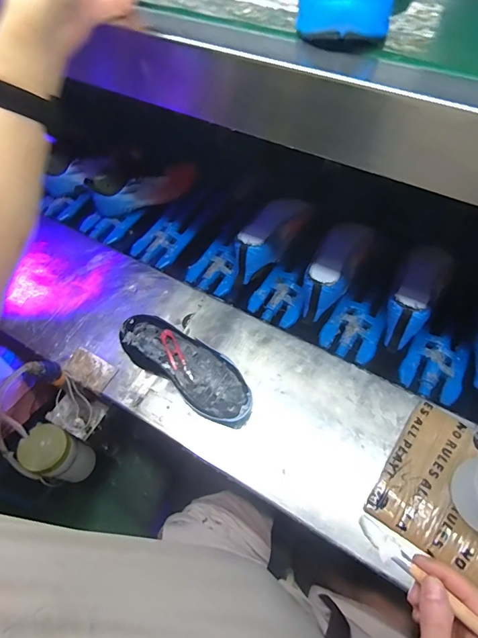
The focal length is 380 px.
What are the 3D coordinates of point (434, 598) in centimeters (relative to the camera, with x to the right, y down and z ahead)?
(15.9, 22.7, 30.6)

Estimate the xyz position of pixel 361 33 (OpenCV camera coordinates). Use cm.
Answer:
(10.4, -24.4, 32.1)

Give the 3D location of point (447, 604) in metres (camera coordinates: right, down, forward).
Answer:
(0.167, 0.229, 0.302)

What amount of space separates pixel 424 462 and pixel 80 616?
442 millimetres

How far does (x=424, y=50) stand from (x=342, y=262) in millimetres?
343

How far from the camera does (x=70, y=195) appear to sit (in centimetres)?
87.5

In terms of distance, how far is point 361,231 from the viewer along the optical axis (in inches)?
27.43

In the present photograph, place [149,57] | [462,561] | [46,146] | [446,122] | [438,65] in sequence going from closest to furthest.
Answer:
[438,65] → [46,146] → [462,561] → [446,122] → [149,57]

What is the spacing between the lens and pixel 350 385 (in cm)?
57.5

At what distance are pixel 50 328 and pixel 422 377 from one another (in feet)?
2.10

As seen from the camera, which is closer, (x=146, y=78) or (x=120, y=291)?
(x=120, y=291)

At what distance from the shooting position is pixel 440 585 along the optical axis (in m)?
0.31

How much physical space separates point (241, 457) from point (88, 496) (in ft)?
2.84

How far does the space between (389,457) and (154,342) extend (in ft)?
1.28

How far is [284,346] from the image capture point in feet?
2.01

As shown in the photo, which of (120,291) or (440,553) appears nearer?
(440,553)

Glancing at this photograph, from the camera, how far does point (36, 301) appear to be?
69.3 centimetres

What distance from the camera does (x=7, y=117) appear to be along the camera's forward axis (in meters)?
0.31

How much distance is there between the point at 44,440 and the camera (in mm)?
605

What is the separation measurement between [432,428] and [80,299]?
2.035 feet

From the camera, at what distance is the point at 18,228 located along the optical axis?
349 mm

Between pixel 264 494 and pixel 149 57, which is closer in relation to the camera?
pixel 264 494

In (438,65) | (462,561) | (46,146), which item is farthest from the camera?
(462,561)
